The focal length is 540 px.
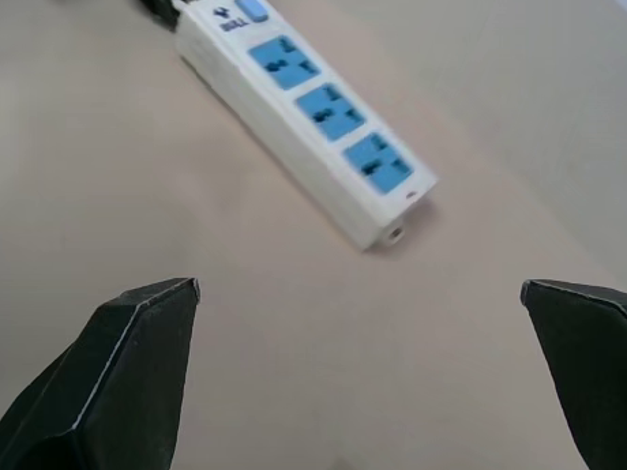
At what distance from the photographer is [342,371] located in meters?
0.254

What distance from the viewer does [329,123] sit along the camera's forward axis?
291mm

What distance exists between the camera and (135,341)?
0.234ft

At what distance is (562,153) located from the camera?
1.375 ft

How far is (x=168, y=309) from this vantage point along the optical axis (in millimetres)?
87

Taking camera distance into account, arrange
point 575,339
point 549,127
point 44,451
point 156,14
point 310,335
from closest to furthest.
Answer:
point 44,451
point 575,339
point 310,335
point 156,14
point 549,127

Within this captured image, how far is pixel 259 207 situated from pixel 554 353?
0.208m

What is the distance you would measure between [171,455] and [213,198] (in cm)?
20.2

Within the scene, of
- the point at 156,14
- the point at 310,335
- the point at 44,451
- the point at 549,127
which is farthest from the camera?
the point at 549,127

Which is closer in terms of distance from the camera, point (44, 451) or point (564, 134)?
point (44, 451)

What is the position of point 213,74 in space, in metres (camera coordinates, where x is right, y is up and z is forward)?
(-0.057, 0.091, 0.306)

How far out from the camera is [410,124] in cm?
36.7

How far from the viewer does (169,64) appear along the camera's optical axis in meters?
0.314

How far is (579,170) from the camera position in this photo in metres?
0.416

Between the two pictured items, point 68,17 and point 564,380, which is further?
point 68,17

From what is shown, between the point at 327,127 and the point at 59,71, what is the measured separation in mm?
145

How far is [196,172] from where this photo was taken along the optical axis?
0.927 feet

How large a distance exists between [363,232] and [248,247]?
5.9 cm

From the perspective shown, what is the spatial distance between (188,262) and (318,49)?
193mm

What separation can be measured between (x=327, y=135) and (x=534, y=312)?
0.657ft

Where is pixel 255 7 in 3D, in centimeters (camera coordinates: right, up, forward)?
(-3.3, 13.2, 31.3)

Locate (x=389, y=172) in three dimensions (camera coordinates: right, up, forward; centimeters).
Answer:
(4.1, 3.4, 29.0)

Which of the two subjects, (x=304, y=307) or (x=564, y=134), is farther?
(x=564, y=134)
